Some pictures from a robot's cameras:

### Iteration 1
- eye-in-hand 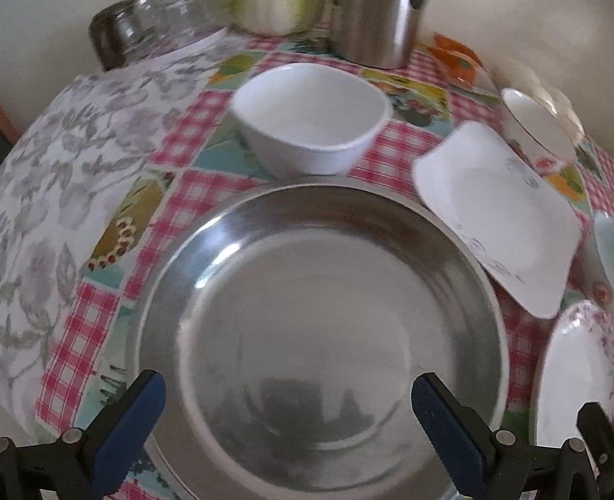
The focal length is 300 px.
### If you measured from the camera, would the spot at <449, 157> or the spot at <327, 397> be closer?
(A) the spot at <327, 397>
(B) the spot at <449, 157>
A

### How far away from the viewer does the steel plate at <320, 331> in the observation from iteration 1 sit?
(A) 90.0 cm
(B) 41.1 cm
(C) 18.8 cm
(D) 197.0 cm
C


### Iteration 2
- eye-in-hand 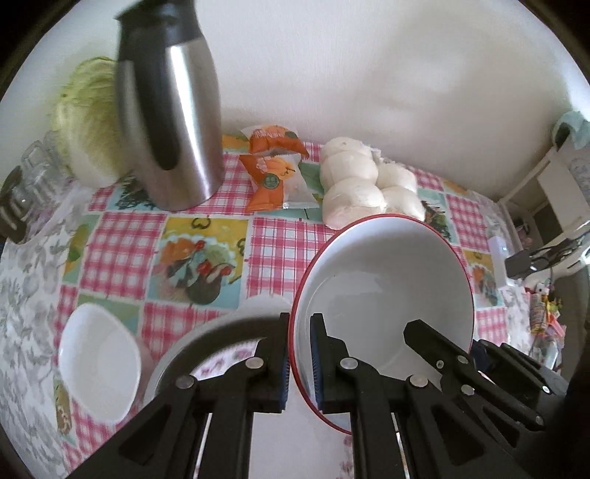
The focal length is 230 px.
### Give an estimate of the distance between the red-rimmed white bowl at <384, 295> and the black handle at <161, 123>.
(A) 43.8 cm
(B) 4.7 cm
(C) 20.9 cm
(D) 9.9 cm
C

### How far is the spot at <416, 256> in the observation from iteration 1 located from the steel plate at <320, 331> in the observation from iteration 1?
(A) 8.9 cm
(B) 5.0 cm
A


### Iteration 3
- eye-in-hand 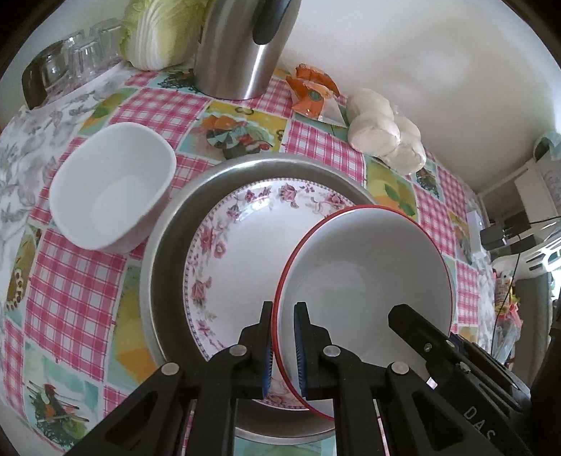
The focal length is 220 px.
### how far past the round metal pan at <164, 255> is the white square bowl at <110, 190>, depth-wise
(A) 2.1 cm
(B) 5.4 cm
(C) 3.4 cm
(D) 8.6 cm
B

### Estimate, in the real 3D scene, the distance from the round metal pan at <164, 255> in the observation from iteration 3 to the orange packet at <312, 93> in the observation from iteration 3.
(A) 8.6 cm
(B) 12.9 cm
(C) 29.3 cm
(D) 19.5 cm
C

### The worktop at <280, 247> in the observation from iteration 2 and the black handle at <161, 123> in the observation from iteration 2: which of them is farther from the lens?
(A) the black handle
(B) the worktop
B


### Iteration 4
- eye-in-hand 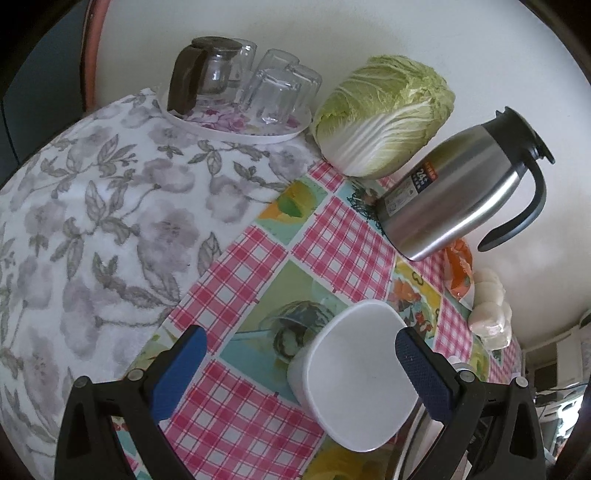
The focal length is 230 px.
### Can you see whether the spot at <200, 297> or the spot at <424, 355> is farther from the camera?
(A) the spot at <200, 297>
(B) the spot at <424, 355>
A

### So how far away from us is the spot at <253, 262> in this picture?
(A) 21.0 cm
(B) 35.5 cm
A


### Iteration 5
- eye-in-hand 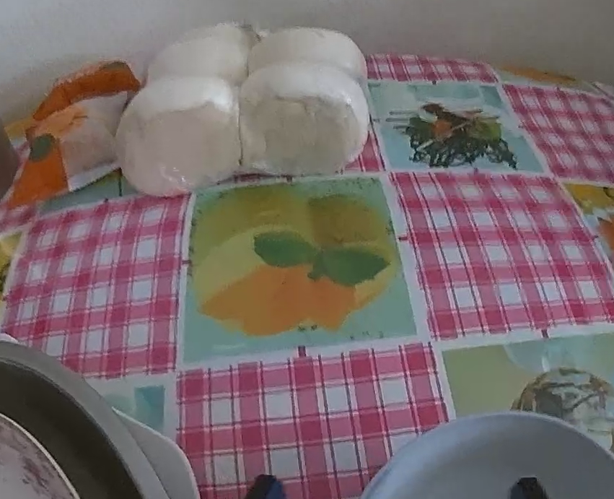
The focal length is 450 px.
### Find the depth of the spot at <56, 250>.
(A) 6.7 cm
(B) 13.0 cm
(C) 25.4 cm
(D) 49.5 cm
C

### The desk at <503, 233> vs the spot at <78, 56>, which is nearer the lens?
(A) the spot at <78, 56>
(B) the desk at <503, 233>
B

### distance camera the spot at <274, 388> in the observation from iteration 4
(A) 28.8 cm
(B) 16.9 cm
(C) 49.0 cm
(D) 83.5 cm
B


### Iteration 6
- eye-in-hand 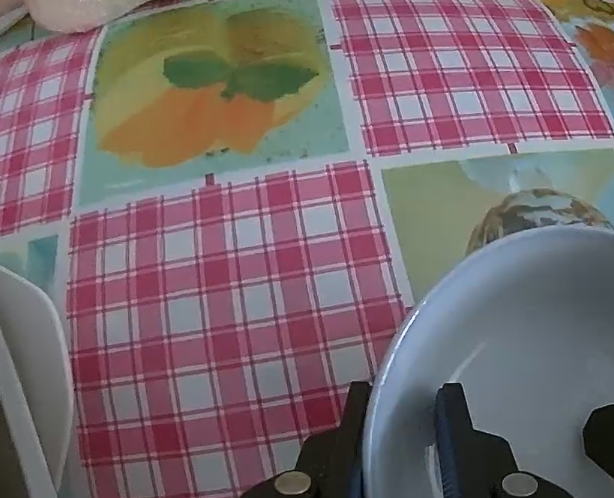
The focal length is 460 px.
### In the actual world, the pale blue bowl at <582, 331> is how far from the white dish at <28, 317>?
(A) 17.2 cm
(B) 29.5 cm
A

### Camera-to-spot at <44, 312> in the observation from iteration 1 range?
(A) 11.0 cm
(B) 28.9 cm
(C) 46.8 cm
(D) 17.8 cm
D

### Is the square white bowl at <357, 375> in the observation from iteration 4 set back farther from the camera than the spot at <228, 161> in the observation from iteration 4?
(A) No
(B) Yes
A

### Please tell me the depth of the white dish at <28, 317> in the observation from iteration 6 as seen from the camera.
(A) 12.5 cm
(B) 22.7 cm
A

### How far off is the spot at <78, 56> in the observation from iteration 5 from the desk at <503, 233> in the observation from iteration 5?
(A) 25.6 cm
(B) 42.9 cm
B

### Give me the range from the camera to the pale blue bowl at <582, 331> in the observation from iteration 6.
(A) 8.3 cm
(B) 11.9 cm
B

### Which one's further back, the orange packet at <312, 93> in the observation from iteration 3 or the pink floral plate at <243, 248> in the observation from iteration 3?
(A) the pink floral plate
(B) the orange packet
B

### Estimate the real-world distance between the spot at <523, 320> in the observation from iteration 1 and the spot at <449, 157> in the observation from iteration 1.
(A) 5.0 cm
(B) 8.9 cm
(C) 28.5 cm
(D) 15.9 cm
D

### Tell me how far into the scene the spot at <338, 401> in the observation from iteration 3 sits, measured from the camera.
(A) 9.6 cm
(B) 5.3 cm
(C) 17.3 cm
B

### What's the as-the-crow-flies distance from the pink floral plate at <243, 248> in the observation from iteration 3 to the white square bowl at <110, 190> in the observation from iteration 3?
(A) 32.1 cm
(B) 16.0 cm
B

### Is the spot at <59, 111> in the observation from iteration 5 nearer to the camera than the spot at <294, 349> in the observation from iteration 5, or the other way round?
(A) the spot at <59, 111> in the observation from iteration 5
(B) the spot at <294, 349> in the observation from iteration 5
B

